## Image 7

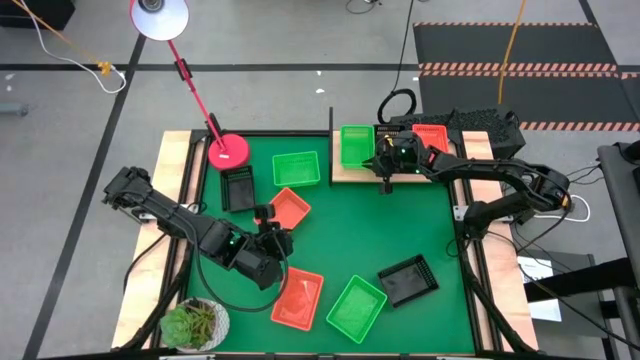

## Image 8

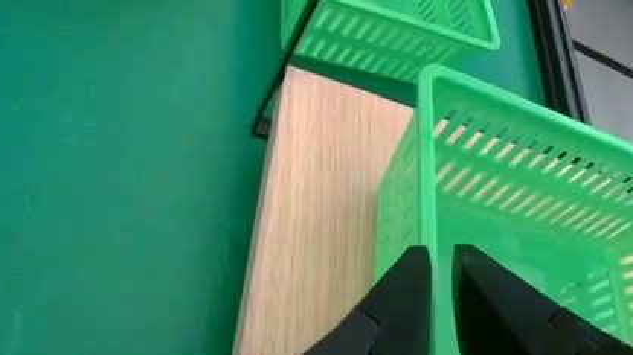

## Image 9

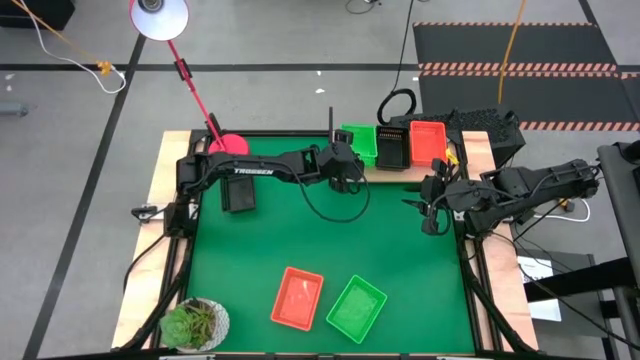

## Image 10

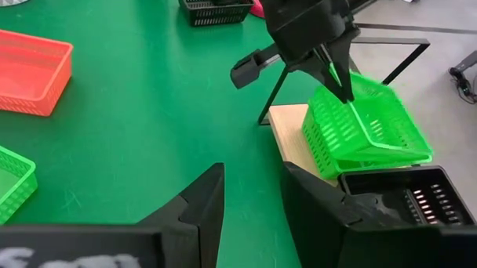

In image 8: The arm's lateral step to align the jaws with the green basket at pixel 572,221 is 68 millimetres right.
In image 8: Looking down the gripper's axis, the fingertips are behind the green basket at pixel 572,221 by 97 millimetres.
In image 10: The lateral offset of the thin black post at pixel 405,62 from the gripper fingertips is 258 millimetres right.
